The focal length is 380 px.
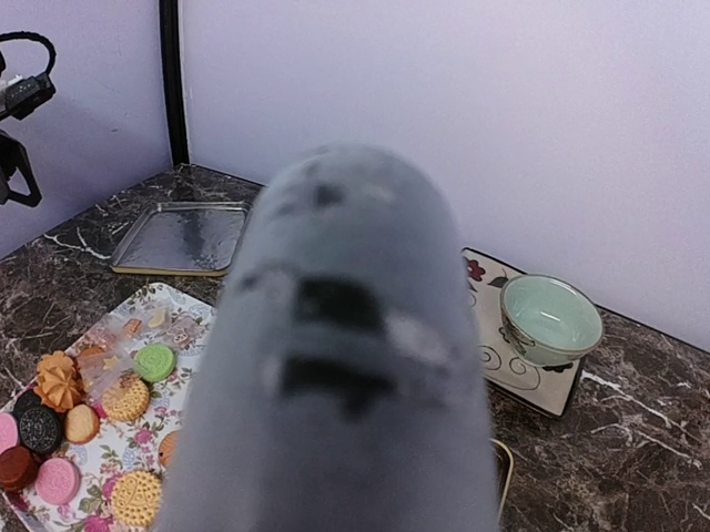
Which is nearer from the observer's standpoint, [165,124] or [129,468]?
[129,468]

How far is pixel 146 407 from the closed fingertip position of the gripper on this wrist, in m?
0.284

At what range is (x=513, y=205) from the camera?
0.500 m

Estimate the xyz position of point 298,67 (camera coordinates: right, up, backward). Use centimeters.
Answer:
(-7.5, 32.8, -56.1)

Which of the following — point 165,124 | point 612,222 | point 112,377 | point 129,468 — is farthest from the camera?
point 165,124

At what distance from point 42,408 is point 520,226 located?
0.615 metres

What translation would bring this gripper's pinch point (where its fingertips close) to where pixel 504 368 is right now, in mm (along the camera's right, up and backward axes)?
(165, -53, -268)

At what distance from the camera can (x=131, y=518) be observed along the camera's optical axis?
21.1 cm

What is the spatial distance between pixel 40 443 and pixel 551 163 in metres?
0.652

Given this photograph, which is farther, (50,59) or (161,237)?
(161,237)

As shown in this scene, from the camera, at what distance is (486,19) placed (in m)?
0.393

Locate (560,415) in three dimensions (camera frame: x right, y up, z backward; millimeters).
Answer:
(206, -141, -304)

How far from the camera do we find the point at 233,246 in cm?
52.5

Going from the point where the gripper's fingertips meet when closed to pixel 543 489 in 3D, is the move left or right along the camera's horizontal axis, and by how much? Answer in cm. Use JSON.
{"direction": "right", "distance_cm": 17.3}

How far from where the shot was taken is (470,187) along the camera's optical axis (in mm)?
522

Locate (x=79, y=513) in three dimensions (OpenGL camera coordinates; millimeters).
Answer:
(-214, -199, -208)

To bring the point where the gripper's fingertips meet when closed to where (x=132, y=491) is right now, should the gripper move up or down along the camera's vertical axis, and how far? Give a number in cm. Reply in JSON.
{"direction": "down", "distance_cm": 12.2}

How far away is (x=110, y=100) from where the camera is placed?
0.597 meters

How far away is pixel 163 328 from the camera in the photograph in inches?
15.05

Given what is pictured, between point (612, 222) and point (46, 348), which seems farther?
point (612, 222)

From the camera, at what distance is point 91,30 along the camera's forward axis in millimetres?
494

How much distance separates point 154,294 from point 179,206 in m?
0.235

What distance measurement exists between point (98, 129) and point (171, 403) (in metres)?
0.583

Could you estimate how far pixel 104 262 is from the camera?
1.558 feet

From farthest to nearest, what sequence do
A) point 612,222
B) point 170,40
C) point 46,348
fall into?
point 170,40 → point 612,222 → point 46,348

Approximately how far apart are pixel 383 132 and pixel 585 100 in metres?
0.297

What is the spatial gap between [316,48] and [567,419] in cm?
60.6
